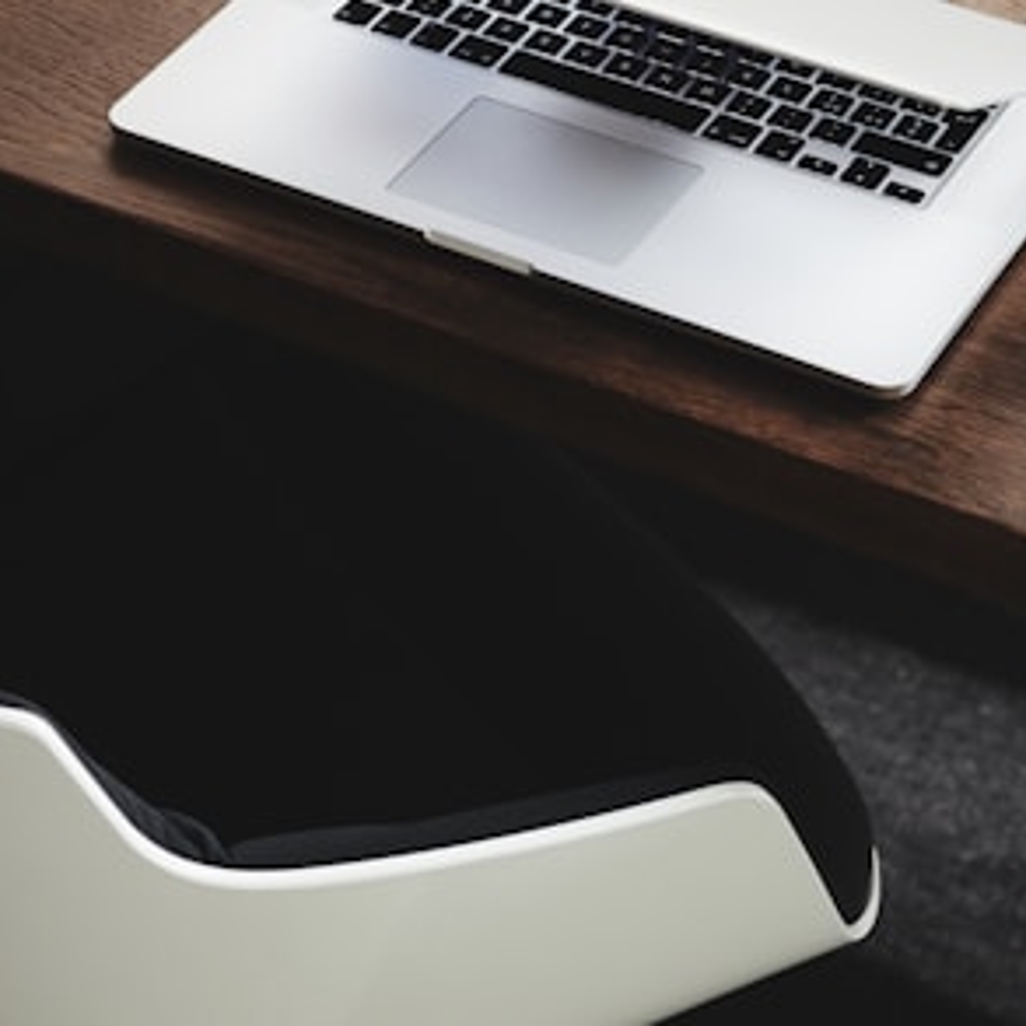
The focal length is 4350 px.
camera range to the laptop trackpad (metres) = 1.8
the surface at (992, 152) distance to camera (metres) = 1.8
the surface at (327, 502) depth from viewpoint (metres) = 2.0
